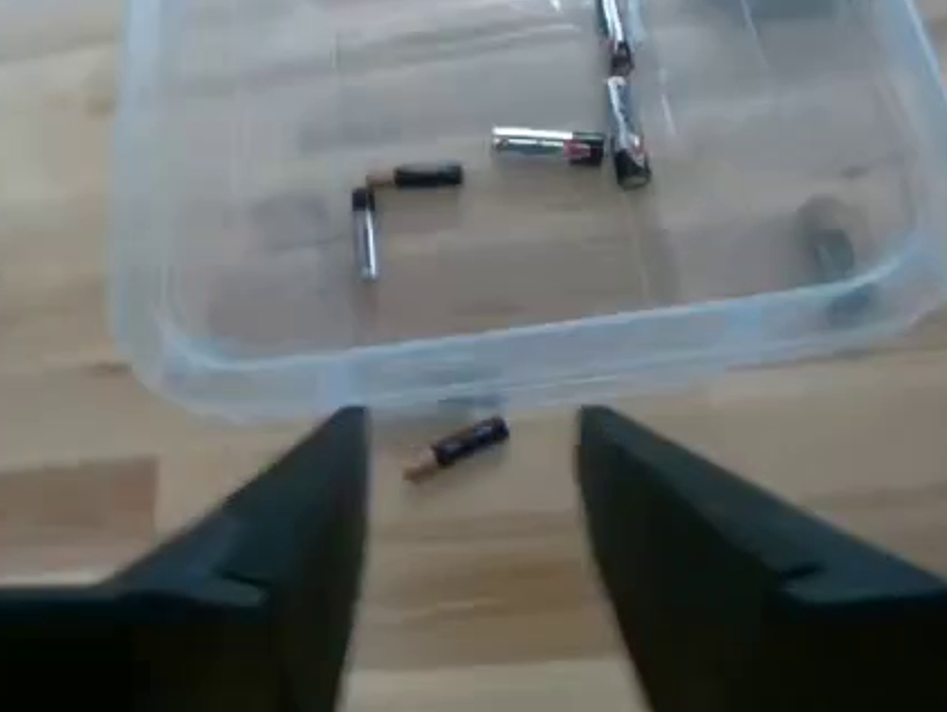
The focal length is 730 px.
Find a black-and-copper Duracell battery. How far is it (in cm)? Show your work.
Pixel: (474, 441)
Endpoints: (403, 472), (505, 425)
Size in pixels = sqrt((505 - 403)^2 + (472 - 425)^2) = 112 px
Actual size ≈ 4.5 cm
Distance = focal length * actual size / size in pixels = 730 * 4.5 / 112 = 29.3 cm
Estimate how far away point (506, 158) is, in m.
0.340
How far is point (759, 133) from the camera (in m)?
0.325
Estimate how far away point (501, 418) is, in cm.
29.7
